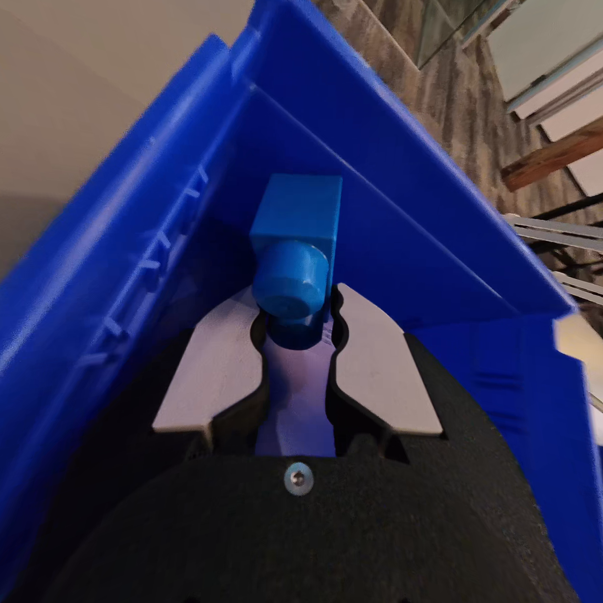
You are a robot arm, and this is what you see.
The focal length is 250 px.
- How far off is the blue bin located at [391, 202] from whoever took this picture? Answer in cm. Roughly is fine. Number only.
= 11
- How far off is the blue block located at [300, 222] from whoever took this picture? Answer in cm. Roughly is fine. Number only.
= 9
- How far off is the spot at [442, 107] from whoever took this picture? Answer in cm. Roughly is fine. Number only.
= 210
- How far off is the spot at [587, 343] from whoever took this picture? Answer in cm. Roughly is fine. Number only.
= 51
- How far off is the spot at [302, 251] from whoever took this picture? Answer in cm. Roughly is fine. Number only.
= 9
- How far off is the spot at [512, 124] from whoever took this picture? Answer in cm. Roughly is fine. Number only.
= 302
